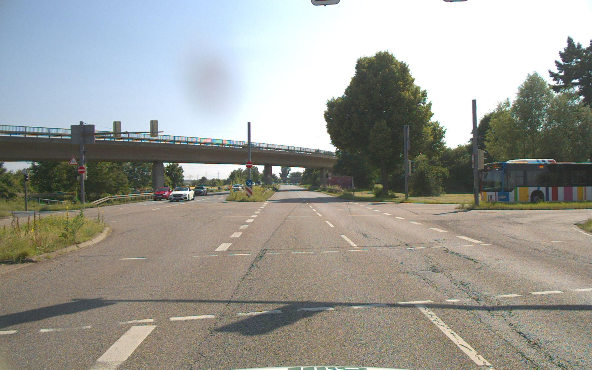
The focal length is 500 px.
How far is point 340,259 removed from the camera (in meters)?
10.2

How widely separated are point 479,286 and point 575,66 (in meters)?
65.1

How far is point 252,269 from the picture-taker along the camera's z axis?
8.88 meters

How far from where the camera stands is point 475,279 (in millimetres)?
8096

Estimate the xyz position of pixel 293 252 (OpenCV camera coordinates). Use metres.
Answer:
(-0.15, 1.50, 11.16)

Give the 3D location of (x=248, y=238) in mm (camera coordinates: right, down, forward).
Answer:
(-1467, 1509, 14068)

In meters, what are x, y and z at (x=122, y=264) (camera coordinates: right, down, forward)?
(-3.36, 1.49, 9.40)

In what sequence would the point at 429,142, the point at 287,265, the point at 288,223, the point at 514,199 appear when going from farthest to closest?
the point at 429,142
the point at 514,199
the point at 288,223
the point at 287,265

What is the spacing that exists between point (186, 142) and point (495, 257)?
64678mm

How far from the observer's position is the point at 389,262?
983 cm

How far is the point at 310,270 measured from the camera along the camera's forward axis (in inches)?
352

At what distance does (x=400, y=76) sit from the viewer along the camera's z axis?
5194 cm

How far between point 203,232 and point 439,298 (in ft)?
33.7

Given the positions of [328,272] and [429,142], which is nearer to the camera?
[328,272]

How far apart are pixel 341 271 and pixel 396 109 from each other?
44.4 m

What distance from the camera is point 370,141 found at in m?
51.3

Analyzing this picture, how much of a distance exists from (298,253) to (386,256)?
195cm

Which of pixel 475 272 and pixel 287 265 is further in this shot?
pixel 287 265

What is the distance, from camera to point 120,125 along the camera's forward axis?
136 ft

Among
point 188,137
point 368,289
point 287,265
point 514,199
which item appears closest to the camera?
point 368,289

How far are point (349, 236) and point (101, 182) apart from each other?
70.2 m

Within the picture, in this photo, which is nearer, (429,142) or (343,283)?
(343,283)

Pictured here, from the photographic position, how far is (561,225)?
1840cm
